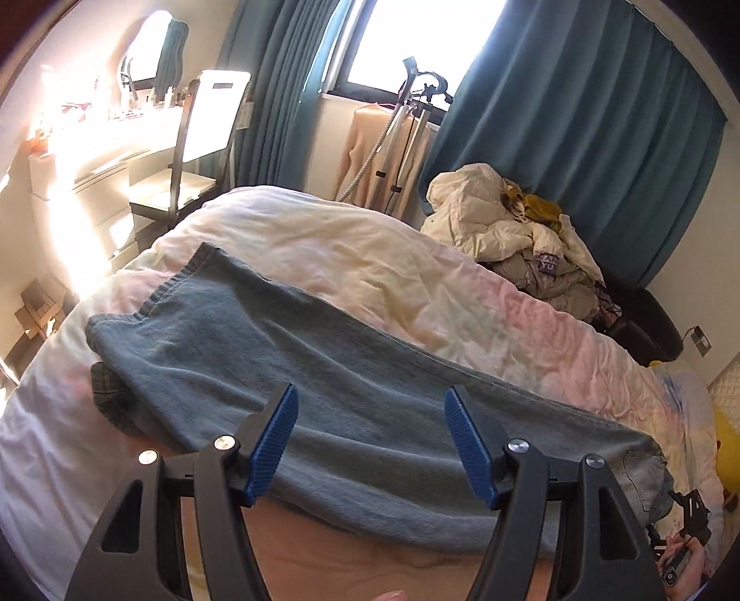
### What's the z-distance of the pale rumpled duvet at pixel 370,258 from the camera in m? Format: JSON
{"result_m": 0.429}

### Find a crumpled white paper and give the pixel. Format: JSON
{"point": null}

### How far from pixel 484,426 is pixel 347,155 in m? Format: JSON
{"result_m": 1.468}

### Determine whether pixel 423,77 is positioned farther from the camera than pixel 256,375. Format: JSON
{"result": true}

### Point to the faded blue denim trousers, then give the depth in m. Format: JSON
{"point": [323, 370], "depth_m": 0.268}

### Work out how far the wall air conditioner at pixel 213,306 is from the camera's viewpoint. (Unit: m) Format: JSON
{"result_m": null}

